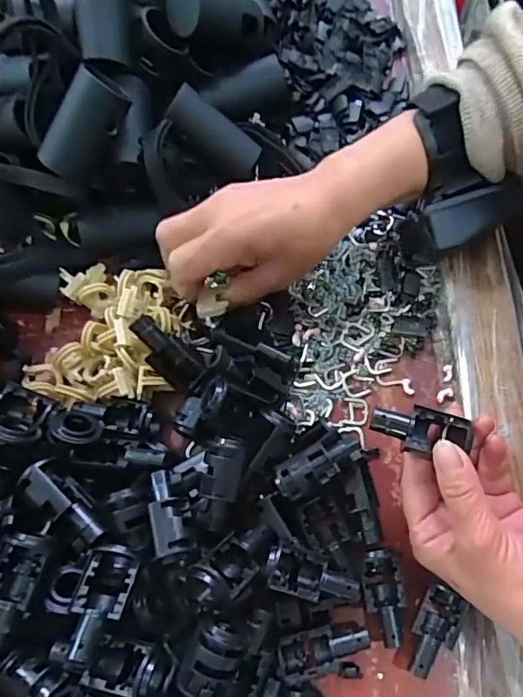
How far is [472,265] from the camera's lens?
0.339 meters

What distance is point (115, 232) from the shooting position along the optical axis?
14.99 inches

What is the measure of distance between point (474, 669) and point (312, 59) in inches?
17.16

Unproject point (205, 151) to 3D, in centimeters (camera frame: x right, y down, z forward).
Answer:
(-3.0, -12.7, 37.0)

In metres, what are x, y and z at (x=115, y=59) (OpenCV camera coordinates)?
(-0.082, -0.171, 0.353)

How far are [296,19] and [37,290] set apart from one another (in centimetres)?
28.4

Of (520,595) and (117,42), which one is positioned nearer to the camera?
(520,595)

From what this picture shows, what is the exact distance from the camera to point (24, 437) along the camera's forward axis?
0.294m

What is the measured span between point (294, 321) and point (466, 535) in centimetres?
18.2

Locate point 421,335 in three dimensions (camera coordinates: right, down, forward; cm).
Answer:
(11.4, -0.5, 33.6)

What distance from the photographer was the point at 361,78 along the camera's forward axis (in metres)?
0.396

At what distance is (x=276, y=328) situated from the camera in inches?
13.71

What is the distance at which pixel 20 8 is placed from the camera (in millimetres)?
358

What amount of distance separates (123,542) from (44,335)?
0.572ft

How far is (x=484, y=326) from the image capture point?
0.322 meters

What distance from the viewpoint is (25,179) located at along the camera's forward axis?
35.9 cm

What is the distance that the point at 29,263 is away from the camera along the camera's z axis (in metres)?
0.362

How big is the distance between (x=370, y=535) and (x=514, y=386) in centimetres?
13.3

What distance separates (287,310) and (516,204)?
6.60 inches
